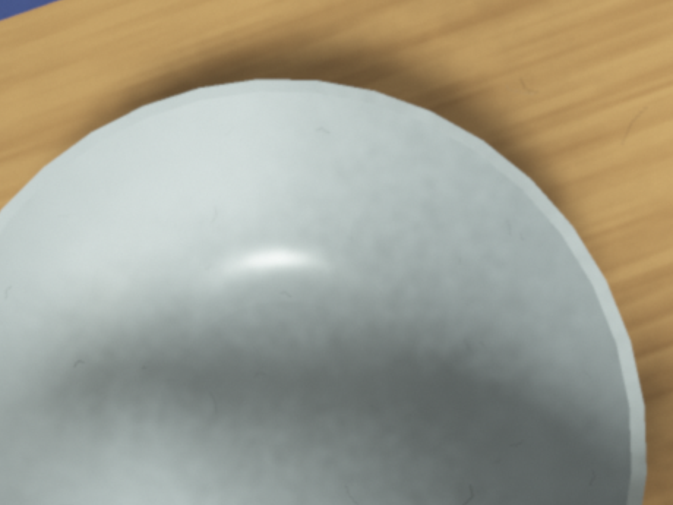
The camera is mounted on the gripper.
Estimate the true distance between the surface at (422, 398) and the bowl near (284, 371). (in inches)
1.4 inches

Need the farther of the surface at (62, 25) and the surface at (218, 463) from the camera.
the surface at (62, 25)

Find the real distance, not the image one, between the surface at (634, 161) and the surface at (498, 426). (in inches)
3.3 inches

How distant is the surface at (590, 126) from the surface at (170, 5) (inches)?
4.9 inches

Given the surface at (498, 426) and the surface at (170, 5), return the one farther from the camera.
the surface at (170, 5)

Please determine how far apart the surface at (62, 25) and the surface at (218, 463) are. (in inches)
5.3 inches

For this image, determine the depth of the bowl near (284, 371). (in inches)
8.9 inches

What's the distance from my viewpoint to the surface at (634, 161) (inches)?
9.5 inches

